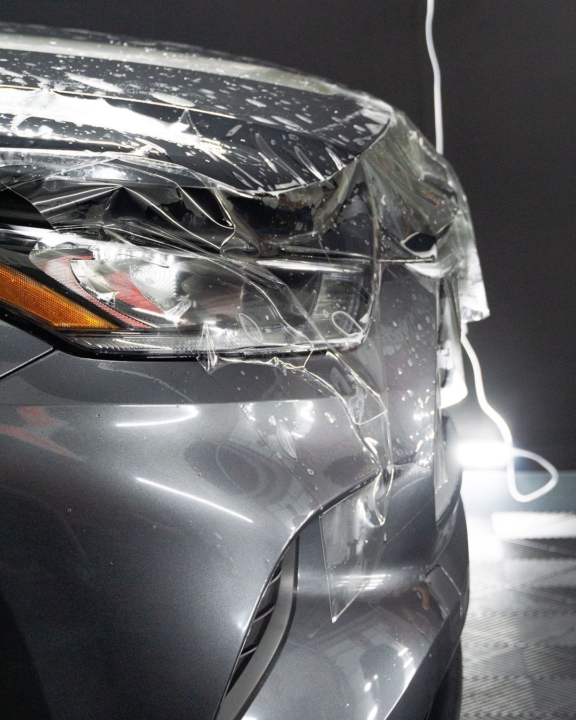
- depth from camera for the spot at pixel [80, 201]
Report lengths in m.
- 1.41 metres
- depth from camera for the black grille slot at [258, 623]
Report lengths in m.
- 1.45 metres
- depth from camera for the spot at pixel [408, 390]
Report lengths in m.
- 1.64 metres
- depth from camera for the spot at pixel [359, 430]
Report lengths in m.
- 1.50 metres
- depth from camera for the spot at pixel [295, 468]
Report lengths in m.
- 1.42 metres
- Distance between the spot at pixel [80, 201] and the black grille slot at [258, 623] please
Report lengths in m.
- 0.65 metres
- If you measured straight from the spot at pixel [359, 430] to the spot at pixel [295, 468] with a ruler, what would you get (m)?
- 0.14 metres
